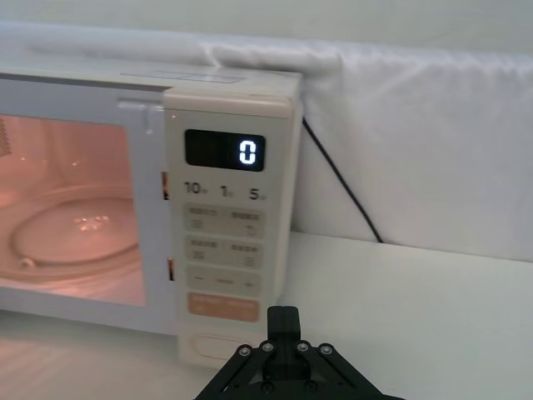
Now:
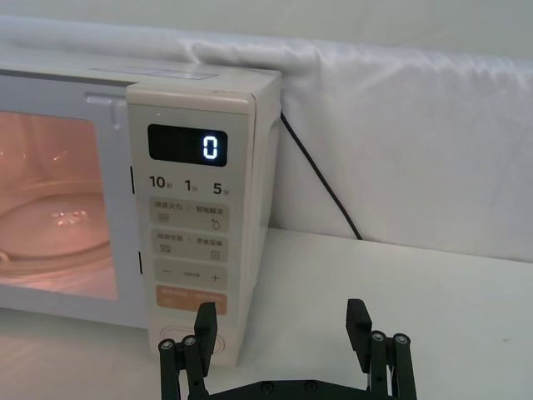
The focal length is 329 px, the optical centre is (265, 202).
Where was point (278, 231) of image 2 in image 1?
[300, 235]
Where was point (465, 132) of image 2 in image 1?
[491, 132]
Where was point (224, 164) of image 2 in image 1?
[261, 169]
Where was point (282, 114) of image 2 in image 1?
[303, 117]
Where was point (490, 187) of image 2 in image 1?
[516, 189]
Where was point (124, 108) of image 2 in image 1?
[159, 113]
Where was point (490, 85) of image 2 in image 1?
[517, 84]
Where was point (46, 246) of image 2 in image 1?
[70, 251]
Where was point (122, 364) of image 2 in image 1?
[151, 371]
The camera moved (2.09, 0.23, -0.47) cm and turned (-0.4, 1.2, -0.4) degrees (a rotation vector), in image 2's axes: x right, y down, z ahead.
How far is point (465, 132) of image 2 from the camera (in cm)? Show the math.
In image 1: (491, 132)
Lens distortion: small
With the camera's turn undone = (491, 132) rotated by (0.4, -1.2, 0.4) degrees = (482, 132)
Disparity in x = 482 - 465 = 17 px
Pixels from centre = 482 - 265 = 217 px
Depth = (focal length * move right - pixels from centre * move ahead) / disparity = (329 * 2.09 - 217 * (-0.47)) / 17 = (687.61 - (-101.99)) / 17 = 789.6 / 17 = 46.4 cm
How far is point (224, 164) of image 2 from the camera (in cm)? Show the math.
In image 1: (261, 169)
Lens distortion: small
With the camera's turn undone = (261, 169) rotated by (0.4, -1.2, 0.4) degrees = (254, 167)
Disparity in x = 254 - 224 = 30 px
Pixels from centre = 254 - 265 = -11 px
Depth = (focal length * move right - pixels from centre * move ahead) / disparity = (329 * 2.09 - (-11) * (-0.47)) / 30 = (687.61 - 5.17) / 30 = 682.44 / 30 = 22.7 cm
